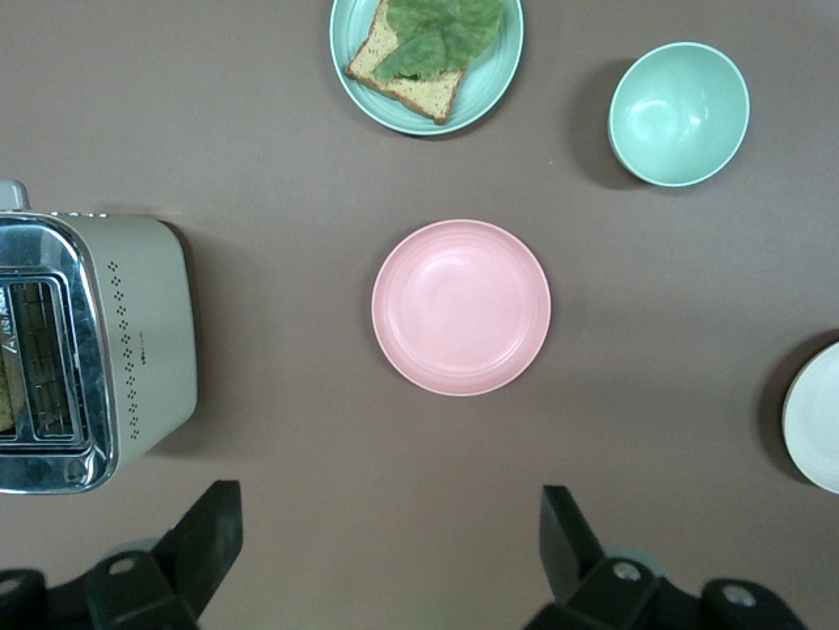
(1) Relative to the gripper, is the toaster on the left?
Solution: Yes
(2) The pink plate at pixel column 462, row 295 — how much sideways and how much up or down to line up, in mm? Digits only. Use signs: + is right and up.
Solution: +54, +53
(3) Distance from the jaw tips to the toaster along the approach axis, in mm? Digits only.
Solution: 269
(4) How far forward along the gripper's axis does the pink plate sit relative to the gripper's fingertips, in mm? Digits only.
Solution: 428
